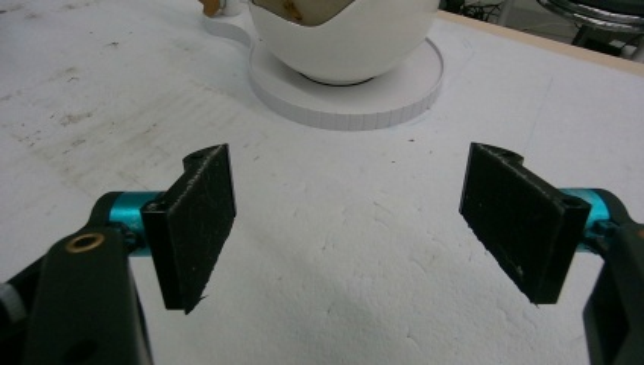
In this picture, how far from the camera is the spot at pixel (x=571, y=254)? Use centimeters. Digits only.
7.6

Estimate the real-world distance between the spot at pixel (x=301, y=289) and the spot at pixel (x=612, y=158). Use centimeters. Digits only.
22.6

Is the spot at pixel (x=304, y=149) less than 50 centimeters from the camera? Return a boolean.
True

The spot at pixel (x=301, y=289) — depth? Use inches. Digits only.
6.2

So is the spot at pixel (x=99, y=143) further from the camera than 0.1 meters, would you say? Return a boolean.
True

